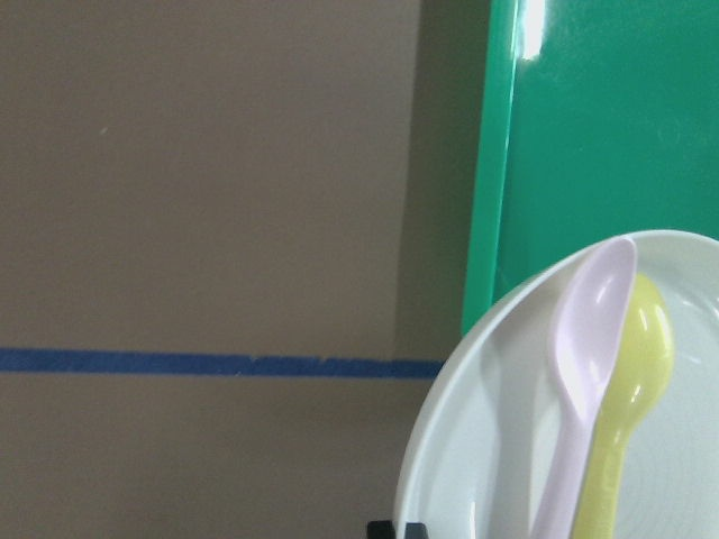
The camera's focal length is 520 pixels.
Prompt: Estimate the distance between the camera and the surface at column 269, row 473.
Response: 256 millimeters.

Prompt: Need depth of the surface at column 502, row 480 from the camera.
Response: 171 millimeters.

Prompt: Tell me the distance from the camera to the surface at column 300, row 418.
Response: 257 millimeters.

